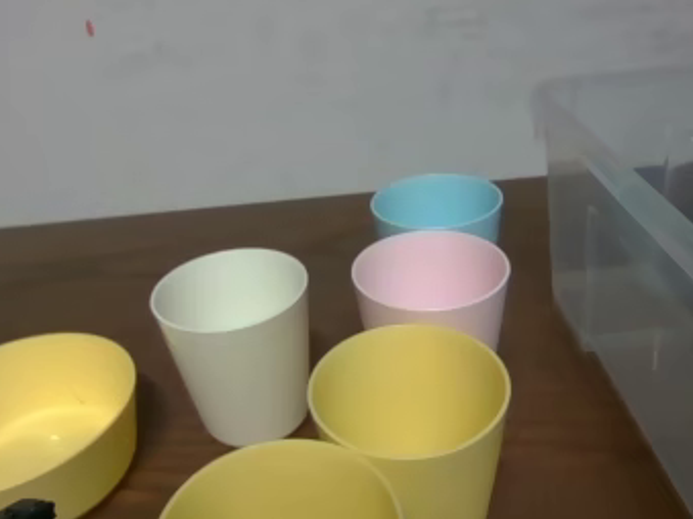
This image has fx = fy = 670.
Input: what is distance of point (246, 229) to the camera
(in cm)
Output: Roughly 57.5 centimetres
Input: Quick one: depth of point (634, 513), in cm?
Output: Roughly 28.1 centimetres
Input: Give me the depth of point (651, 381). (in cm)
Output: Roughly 30.3 centimetres
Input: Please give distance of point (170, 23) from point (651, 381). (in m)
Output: Roughly 0.449 metres
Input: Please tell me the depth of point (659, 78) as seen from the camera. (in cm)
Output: Roughly 39.1 centimetres
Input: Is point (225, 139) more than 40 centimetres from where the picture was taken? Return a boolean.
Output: True
